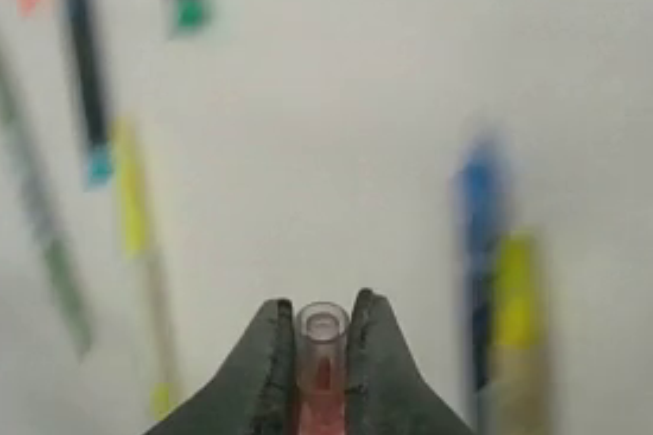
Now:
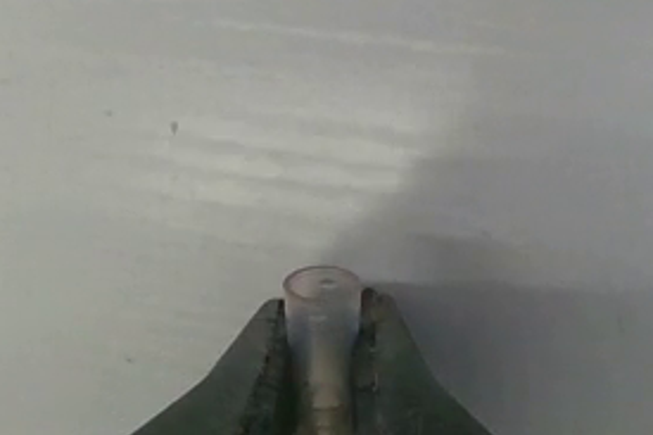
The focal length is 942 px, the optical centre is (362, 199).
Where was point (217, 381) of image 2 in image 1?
on the gripper
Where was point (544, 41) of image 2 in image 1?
out of view
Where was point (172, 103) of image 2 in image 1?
out of view
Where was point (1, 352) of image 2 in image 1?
out of view
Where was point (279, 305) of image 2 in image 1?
on the gripper
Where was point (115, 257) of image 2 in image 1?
out of view
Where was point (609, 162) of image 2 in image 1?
out of view
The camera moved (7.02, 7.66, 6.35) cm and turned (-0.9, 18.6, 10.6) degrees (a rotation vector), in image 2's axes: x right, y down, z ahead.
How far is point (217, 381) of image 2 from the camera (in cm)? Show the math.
Match in image 1: it moves with the camera, so can't triangulate
Estimated depth ≈ 10.6 cm
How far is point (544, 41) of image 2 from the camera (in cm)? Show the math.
Match in image 1: out of view, so can't triangulate
Estimated depth ≈ 12.6 cm
